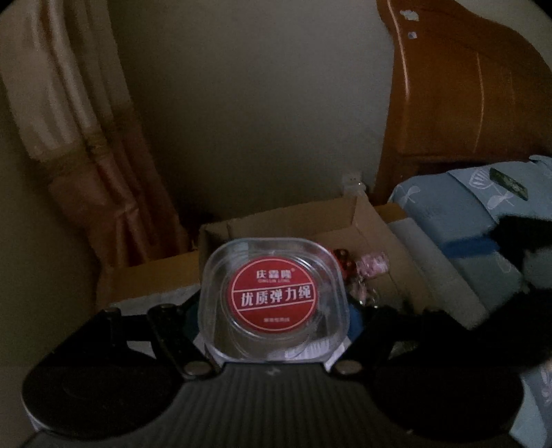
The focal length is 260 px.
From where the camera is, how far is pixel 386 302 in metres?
0.310

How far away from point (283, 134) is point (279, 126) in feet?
0.104

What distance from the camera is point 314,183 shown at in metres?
0.917

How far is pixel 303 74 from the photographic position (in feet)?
2.112

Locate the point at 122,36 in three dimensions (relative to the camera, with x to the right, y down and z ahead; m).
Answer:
(-0.400, -0.520, 0.446)

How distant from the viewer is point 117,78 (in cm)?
38.3

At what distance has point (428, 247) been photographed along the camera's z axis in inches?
15.31

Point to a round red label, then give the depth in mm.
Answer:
(273, 298), 115 mm

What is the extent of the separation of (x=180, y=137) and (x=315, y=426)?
78.6cm

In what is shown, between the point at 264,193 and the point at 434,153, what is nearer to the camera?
the point at 434,153

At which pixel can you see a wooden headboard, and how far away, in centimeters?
(459, 103), 57.0 centimeters

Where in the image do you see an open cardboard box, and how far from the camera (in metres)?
[359, 221], 0.400 metres

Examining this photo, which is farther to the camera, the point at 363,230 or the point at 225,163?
the point at 225,163

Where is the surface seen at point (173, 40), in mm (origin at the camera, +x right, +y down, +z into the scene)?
(-261, -503, 502)

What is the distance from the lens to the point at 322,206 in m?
0.380

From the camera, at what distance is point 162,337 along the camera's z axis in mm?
73

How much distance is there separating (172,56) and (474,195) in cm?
97.9

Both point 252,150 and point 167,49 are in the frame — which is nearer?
point 167,49

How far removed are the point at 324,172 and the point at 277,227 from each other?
57.5cm

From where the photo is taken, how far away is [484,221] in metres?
0.549
